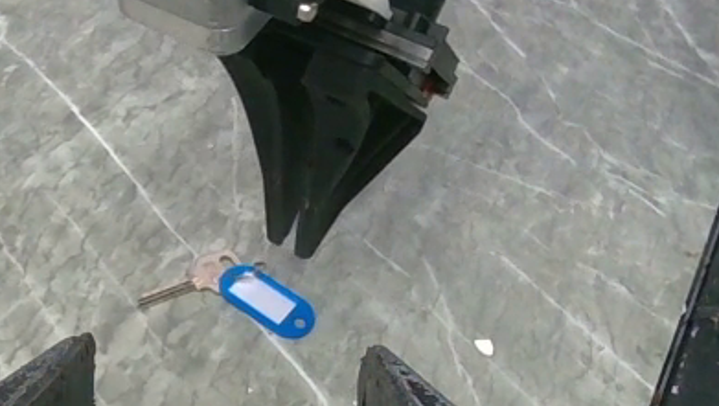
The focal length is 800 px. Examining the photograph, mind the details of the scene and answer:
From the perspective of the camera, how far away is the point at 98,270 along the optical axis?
36.0 cm

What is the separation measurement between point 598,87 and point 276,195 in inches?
10.99

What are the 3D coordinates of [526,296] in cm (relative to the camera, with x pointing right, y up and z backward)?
(7.9, -4.6, -39.1)

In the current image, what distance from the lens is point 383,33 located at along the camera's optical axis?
0.257 metres

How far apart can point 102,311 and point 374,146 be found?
0.462 feet

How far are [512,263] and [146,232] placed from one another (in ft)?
0.597

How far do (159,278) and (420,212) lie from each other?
0.141 meters

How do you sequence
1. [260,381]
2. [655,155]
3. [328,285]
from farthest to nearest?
[655,155]
[328,285]
[260,381]

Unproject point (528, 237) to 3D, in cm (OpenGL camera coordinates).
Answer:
(8.5, -1.9, -42.1)

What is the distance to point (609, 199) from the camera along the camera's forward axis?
453mm

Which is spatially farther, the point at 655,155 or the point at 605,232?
the point at 655,155

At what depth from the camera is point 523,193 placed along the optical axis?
444 millimetres

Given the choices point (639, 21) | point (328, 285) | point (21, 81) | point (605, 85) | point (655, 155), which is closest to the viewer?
point (328, 285)

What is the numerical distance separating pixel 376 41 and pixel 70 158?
0.730 ft

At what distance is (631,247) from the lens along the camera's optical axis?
0.428 meters

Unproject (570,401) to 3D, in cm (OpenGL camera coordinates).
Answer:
(9.0, -8.6, -35.1)

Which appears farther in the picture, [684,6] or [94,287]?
[684,6]

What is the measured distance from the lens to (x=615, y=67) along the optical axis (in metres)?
0.550

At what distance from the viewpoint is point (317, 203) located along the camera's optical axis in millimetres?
321

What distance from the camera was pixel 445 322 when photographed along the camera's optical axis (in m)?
0.372

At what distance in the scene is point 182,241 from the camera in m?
0.381

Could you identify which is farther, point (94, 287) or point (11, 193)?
point (11, 193)

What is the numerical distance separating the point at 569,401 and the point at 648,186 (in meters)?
0.163
